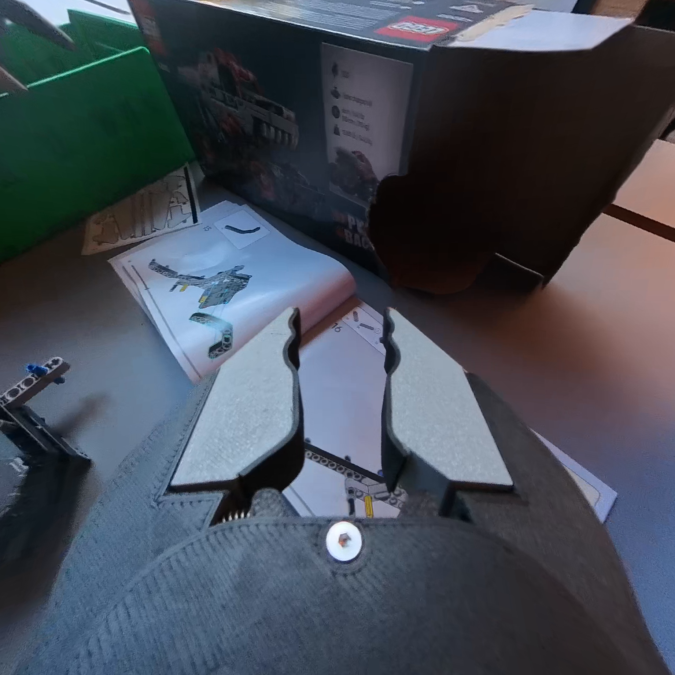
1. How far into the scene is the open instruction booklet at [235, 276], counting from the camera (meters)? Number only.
0.236
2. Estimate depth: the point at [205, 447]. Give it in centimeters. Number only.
7.0
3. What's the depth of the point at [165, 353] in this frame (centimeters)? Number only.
21.7
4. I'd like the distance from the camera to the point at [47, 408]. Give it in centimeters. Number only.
19.9
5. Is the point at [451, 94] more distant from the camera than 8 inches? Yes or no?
No.
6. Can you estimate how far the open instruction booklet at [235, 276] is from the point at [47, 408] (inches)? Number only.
6.0
